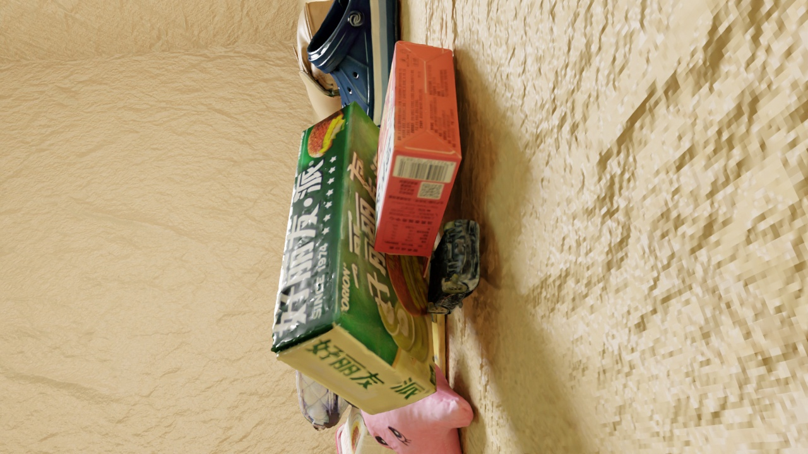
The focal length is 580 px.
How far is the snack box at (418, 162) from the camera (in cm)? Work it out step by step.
Opposite edges: (429, 45), (411, 256)
Physical size ≈ 15.3 cm
Size in the image = √((429 − 411)² + (256 − 45)²) = 212 px
Depth = focal length × physical size / size in the image = 580 × 15.3 / 212 = 41.9 cm
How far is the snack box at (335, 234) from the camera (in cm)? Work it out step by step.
Opposite edges: (343, 108), (376, 414)
Physical size ≈ 24.9 cm
Size in the image = √((376 − 343)² + (414 − 108)²) = 308 px
Depth = focal length × physical size / size in the image = 580 × 24.9 / 308 = 46.9 cm
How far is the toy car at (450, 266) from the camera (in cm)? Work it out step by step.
Opposite edges: (456, 219), (449, 313)
Physical size ≈ 6.7 cm
Size in the image = √((456 − 449)² + (313 − 219)²) = 94 px
Depth = focal length × physical size / size in the image = 580 × 6.7 / 94 = 41.3 cm
